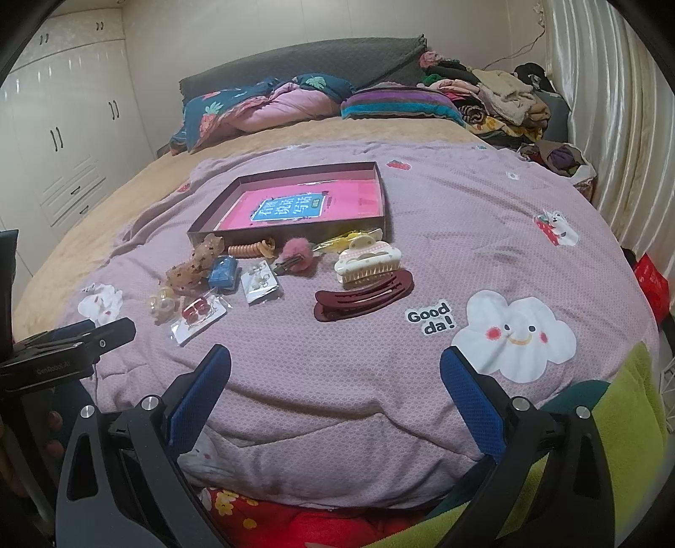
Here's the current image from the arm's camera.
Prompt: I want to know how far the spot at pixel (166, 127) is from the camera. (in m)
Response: about 1.970 meters

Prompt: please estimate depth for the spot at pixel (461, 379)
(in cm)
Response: about 8.8 centimeters

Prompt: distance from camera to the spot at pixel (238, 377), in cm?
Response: about 21.3 centimeters

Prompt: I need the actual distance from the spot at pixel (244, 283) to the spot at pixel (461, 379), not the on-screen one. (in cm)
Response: about 27.2 centimeters

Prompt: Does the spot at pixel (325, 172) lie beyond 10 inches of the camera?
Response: yep

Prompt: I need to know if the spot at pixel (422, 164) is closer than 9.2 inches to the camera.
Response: nope

